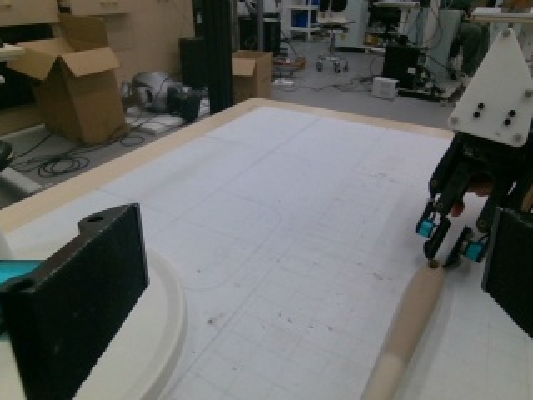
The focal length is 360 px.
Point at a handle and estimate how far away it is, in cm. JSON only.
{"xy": [418, 299], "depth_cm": 28.8}
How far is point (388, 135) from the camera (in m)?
0.61
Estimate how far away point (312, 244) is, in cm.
35.5
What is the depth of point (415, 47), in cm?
299.8
